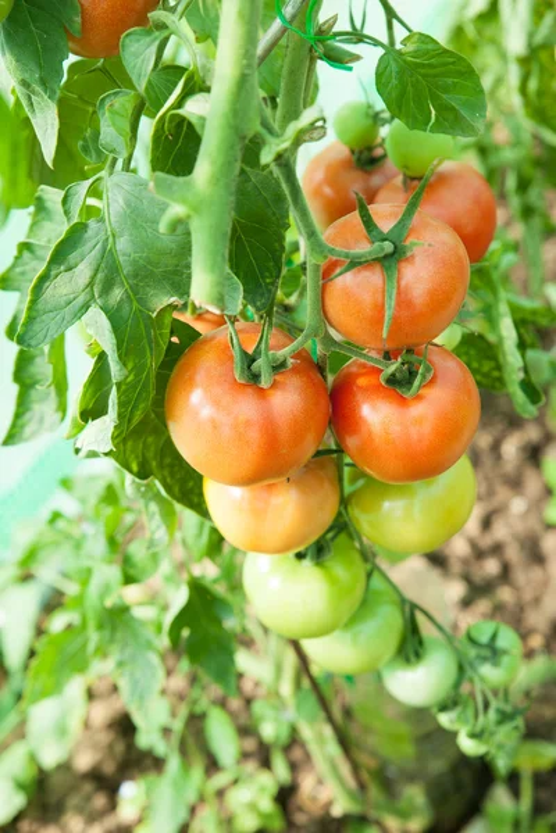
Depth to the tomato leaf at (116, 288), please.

0.477 m

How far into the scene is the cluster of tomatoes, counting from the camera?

0.509 m

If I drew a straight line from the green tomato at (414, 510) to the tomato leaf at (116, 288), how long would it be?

0.191 m

